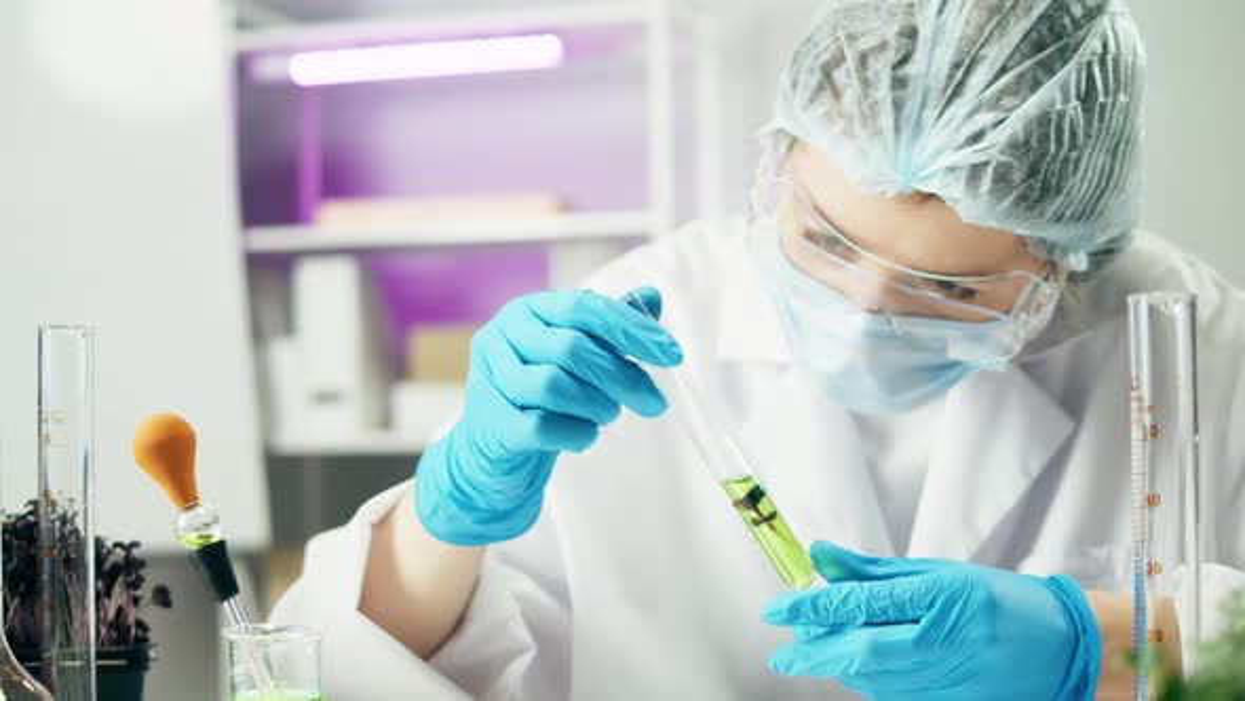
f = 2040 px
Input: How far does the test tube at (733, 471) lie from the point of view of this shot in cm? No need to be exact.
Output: 97 cm.
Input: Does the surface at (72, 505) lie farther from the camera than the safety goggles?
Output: No.
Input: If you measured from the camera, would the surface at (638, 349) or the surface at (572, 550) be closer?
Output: The surface at (638, 349).
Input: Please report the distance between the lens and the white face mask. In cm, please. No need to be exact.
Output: 114 cm.
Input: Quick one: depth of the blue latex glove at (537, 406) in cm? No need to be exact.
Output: 101 cm.
